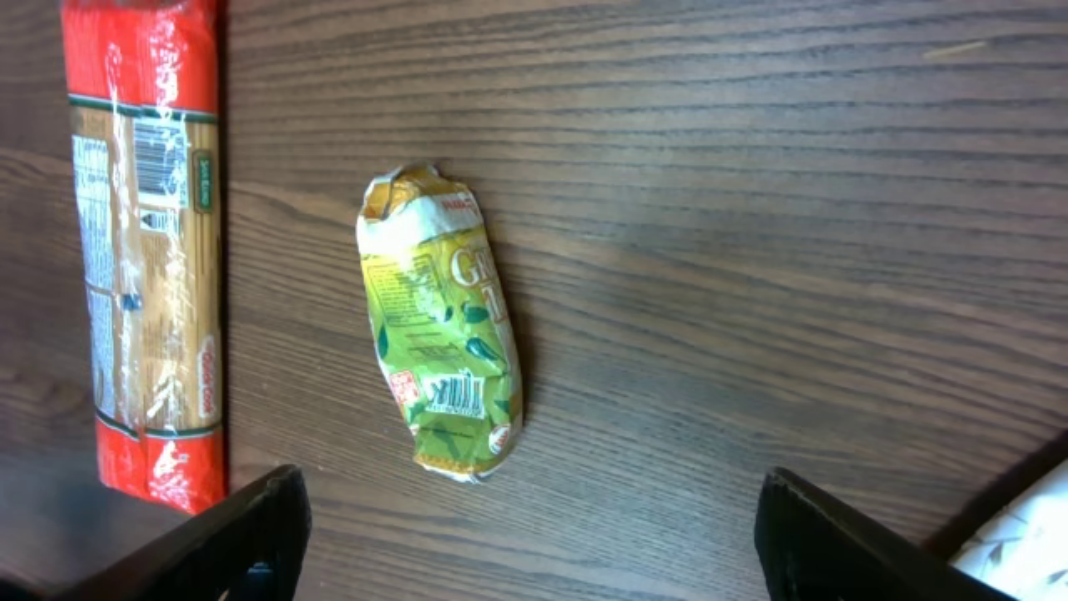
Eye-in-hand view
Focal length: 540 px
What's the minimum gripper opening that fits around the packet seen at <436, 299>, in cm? Probably around 5.9 centimeters.
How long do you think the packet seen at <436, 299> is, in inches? I'd put the packet seen at <436, 299> at 5.3 inches.
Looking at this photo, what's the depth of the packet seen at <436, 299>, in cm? 21.9 centimeters.
